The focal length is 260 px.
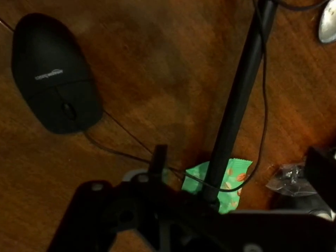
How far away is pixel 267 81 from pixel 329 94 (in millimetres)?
93

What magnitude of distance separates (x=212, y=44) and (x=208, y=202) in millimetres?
169

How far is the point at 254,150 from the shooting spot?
31.8 cm

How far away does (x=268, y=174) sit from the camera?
33.1 centimetres

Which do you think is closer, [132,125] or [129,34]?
[129,34]

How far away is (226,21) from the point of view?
265 mm

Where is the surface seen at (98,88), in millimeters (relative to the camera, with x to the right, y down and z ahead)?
(-69, -37, 262)

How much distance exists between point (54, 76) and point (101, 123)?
71 mm

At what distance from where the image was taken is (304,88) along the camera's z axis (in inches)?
12.00

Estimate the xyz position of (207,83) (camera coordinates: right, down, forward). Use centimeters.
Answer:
(4.3, -4.7, 28.1)

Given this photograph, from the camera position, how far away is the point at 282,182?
32.0cm

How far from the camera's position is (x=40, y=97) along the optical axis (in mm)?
224

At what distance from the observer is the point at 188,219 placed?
8.3 cm

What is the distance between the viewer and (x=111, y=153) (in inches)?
11.17

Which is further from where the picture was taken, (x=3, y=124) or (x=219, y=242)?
(x=3, y=124)

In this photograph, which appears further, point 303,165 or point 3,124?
point 303,165

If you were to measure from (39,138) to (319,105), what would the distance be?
328 mm
